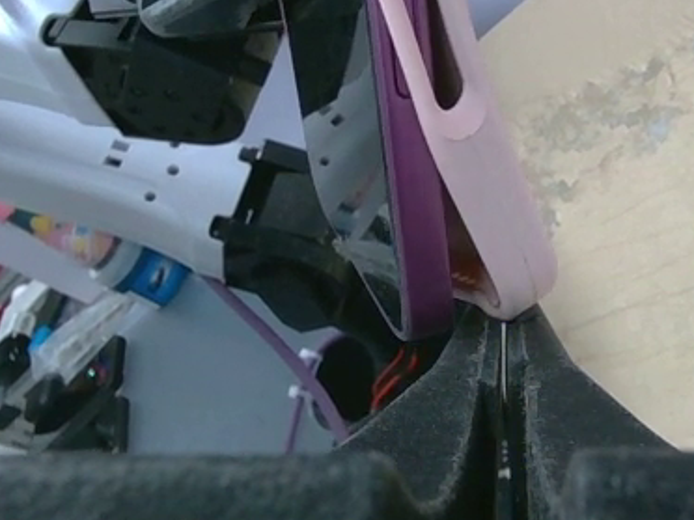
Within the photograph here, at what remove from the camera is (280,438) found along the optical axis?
590mm

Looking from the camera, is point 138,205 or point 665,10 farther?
point 665,10

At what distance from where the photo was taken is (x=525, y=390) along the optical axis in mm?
96

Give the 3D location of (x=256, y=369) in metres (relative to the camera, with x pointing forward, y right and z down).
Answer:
(0.662, -0.067, 0.085)

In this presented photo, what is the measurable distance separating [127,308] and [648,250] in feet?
2.09

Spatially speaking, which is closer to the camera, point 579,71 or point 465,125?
point 465,125

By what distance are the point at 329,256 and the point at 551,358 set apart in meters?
0.33

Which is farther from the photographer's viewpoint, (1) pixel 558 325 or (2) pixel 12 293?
(2) pixel 12 293

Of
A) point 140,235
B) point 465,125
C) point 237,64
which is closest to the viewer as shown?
point 465,125

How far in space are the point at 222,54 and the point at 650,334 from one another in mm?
243

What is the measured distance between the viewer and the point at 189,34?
0.605ft

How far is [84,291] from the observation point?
120.0cm

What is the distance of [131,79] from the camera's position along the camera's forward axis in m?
0.31

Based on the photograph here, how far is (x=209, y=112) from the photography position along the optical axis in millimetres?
313

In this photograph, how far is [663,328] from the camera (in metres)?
0.39

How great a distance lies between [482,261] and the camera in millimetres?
112

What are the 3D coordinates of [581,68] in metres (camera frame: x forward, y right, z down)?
(0.539, 0.161, -0.133)

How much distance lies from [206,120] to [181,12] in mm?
156

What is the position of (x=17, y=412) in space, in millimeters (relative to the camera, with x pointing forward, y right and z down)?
(1288, -462, 218)

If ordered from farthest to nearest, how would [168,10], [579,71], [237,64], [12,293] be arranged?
[12,293] > [579,71] > [237,64] > [168,10]

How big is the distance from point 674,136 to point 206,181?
0.26 metres

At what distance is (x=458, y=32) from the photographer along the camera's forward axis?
0.315 ft

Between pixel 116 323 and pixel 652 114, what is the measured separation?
25.24 inches
